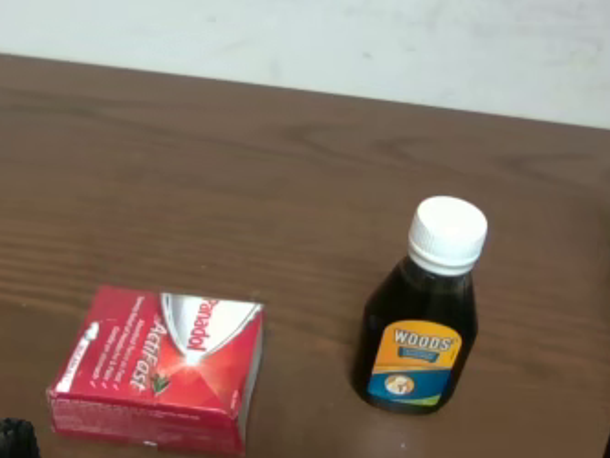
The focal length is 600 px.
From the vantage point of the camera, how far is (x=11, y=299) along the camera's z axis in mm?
337

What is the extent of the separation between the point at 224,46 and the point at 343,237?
0.906 feet

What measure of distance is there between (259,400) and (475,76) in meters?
0.420

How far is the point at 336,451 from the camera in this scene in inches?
10.95

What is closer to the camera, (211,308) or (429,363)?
(429,363)

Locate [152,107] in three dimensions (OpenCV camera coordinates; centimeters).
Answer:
(-13.9, -11.1, 54.7)

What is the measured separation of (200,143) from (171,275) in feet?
0.554

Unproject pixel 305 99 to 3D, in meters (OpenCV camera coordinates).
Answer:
(0.000, -0.128, 0.593)

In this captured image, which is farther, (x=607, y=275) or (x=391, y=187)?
(x=391, y=187)

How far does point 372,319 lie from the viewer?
0.276 m

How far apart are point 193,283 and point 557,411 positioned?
217mm

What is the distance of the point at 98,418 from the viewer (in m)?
0.261

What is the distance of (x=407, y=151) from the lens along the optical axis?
1.732ft

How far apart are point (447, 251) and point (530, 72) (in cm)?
41.1

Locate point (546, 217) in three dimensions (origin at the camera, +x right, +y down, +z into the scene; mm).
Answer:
(189, -9, 463)

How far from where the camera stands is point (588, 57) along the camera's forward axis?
56.6 centimetres

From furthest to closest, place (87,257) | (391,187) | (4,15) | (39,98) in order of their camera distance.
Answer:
1. (4,15)
2. (39,98)
3. (391,187)
4. (87,257)

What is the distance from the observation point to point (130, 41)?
59.4 centimetres

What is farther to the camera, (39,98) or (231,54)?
(231,54)

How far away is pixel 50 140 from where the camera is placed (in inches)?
19.04

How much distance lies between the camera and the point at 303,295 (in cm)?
36.3

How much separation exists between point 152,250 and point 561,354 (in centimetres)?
25.8

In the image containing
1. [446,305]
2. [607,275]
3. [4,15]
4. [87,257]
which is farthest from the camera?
[4,15]
